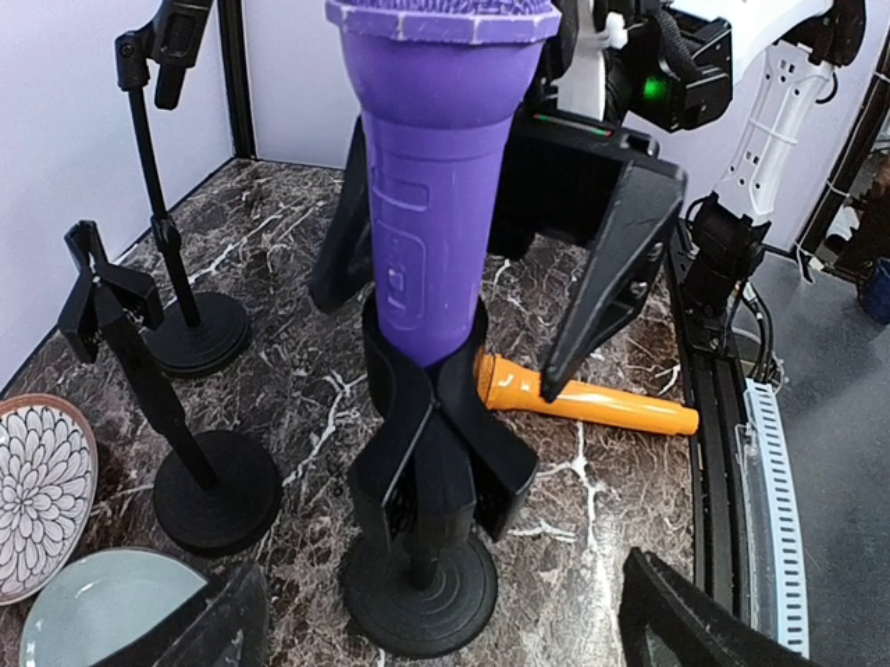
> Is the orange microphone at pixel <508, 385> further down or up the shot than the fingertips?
up
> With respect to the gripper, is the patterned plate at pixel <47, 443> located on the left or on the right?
left
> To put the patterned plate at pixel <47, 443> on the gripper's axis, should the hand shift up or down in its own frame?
down
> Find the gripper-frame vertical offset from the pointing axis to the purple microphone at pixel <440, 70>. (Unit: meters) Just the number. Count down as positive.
-0.100
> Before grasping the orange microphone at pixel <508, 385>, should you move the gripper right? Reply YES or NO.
YES
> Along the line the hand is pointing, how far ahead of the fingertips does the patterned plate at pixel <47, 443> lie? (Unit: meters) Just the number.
0.202
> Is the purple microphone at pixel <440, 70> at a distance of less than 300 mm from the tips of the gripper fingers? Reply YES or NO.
YES
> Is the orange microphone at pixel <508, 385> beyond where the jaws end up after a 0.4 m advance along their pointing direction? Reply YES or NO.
NO
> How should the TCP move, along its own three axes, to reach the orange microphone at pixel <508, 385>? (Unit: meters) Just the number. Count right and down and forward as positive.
0.058, 0.111, 0.280
